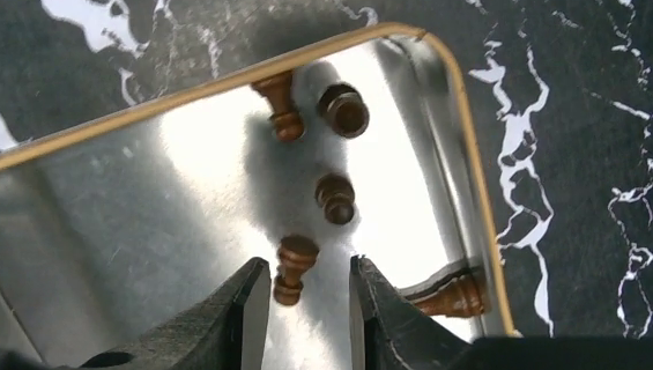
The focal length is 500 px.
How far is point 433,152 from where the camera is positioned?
197 millimetres

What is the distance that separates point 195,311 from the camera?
3.94 inches

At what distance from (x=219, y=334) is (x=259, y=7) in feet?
0.419

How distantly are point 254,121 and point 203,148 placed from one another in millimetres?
22

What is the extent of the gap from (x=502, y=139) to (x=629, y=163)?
57 mm

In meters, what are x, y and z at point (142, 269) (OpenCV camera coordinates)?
(-0.074, 0.034, 0.201)

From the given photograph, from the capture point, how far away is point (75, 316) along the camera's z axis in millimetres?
204

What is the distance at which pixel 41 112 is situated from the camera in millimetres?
185

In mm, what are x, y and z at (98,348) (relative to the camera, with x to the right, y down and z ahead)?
(-96, 69, 208)

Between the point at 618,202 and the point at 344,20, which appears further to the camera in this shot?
the point at 618,202

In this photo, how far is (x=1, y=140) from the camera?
0.186 m

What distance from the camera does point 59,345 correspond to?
0.677ft

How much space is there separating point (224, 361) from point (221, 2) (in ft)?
0.426

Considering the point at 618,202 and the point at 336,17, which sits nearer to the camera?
the point at 336,17

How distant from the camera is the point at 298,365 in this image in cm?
21.9

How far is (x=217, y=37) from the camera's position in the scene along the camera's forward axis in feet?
0.599

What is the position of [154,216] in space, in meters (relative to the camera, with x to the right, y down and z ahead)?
(-0.067, 0.013, 0.196)

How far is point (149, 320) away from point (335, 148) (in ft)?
0.347

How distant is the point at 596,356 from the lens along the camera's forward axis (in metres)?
0.033

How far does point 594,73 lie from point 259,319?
158mm
